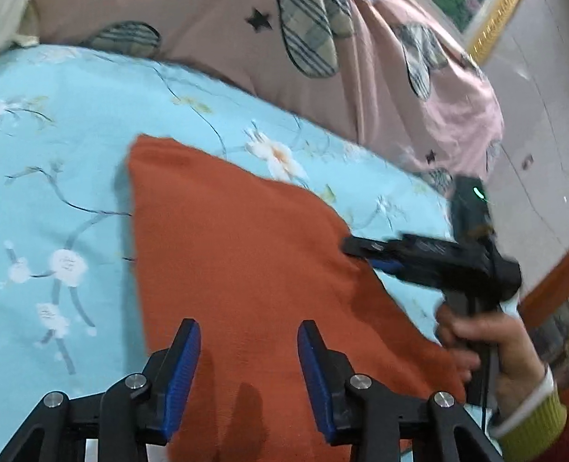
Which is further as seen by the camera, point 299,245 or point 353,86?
point 353,86

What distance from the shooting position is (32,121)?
0.198m

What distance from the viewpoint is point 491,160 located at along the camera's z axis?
2.741 feet

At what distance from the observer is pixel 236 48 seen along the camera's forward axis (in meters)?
0.421

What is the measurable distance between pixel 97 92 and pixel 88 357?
0.317 meters

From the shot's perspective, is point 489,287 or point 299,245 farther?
point 299,245

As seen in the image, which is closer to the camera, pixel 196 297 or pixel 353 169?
pixel 196 297

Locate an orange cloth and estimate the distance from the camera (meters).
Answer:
[246, 242], 0.220 meters

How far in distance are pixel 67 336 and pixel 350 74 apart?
1.921 feet

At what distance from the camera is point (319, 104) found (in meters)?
0.533

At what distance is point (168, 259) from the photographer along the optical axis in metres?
0.175

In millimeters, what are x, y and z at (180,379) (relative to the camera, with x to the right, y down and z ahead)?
(-33, 48, 81)

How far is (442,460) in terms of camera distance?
1.77 inches

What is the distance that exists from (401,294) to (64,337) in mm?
362

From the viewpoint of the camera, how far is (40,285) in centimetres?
12.9

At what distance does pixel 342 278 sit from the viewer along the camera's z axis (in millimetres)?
257

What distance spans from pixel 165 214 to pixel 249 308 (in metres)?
0.090

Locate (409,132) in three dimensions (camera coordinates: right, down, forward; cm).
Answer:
(31.3, -24.6, 64.2)
